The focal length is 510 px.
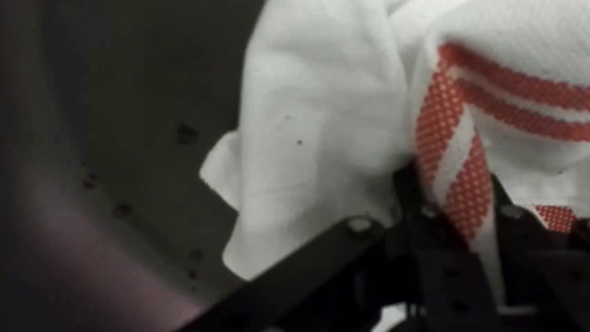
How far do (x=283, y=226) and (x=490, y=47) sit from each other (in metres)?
0.083

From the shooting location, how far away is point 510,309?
9.7 cm

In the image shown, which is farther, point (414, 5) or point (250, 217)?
point (250, 217)

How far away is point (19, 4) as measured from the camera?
183mm

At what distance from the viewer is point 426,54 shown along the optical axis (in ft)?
0.454

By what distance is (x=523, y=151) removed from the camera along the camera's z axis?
0.523 feet

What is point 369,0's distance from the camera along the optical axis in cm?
14.2

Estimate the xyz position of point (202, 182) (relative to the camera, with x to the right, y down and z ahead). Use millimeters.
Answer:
(-36, 6, 206)

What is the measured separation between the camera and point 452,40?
138mm

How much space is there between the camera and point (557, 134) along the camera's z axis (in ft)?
0.483

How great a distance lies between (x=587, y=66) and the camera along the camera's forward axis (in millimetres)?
129

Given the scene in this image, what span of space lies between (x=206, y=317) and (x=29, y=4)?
14.4 centimetres

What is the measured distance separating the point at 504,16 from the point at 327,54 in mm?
51

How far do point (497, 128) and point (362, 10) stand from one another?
0.057 meters

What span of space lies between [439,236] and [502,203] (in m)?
0.027

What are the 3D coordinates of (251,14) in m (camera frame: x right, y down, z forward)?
(-0.015, -0.051, 0.172)

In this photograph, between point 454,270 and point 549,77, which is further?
point 549,77

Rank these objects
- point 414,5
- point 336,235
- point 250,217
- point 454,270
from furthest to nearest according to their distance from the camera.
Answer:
point 250,217 > point 414,5 > point 336,235 > point 454,270

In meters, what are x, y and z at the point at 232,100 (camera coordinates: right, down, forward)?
(-0.022, -0.024, 0.188)

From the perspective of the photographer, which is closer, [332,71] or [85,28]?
[332,71]

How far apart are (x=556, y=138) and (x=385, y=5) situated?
0.066m

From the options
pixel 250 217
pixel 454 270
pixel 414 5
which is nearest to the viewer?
pixel 454 270

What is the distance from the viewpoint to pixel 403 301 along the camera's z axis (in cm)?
12.6
